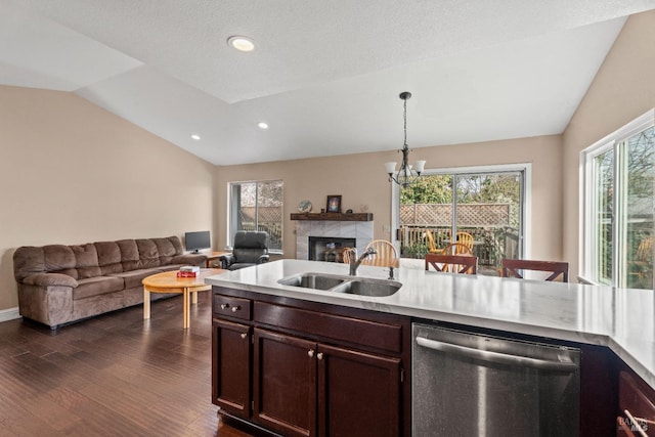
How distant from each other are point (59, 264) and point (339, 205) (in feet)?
14.2

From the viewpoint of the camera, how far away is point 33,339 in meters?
3.38

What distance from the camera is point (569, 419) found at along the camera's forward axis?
1.15 meters

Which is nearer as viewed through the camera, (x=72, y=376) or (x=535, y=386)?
(x=535, y=386)

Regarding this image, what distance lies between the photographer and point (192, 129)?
5469 millimetres

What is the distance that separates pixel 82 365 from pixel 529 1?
13.9ft

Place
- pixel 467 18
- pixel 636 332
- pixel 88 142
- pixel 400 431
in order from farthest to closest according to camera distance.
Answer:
1. pixel 88 142
2. pixel 467 18
3. pixel 400 431
4. pixel 636 332

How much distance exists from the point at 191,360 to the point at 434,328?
2.46 meters

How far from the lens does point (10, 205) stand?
3.96m

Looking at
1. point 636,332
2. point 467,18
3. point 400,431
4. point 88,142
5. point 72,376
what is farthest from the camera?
point 88,142

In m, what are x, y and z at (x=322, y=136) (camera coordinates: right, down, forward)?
(-0.08, -1.40, 5.27)

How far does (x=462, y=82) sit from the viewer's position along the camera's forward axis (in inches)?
140

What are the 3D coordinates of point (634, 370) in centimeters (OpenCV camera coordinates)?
(96, 48, 97)

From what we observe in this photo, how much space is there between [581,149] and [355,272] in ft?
11.4

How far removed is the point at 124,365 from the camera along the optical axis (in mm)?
2773

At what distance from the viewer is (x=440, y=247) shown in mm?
5363

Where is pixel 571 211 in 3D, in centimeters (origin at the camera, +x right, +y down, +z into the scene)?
(325, -10, 412)

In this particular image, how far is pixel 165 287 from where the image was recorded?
373 centimetres

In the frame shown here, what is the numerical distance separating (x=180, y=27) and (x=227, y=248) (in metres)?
5.84

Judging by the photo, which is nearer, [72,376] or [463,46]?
[463,46]

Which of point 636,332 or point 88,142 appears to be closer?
point 636,332

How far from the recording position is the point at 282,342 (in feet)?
5.71

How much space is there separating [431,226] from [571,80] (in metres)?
2.75
